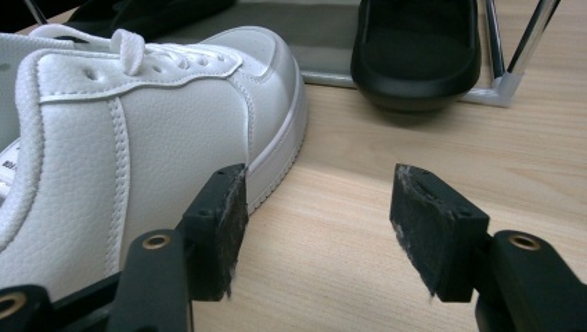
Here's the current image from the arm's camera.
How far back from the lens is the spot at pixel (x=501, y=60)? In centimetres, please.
25cm.
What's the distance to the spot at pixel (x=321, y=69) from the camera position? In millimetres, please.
Somewhere near 280mm.
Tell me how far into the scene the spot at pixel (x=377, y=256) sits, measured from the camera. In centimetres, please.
About 15cm.
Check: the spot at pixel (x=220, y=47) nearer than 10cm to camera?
No.
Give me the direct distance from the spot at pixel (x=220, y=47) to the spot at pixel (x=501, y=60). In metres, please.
They're about 0.23m apart.
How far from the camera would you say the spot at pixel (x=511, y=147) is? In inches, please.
The spot at pixel (x=511, y=147) sits about 8in away.
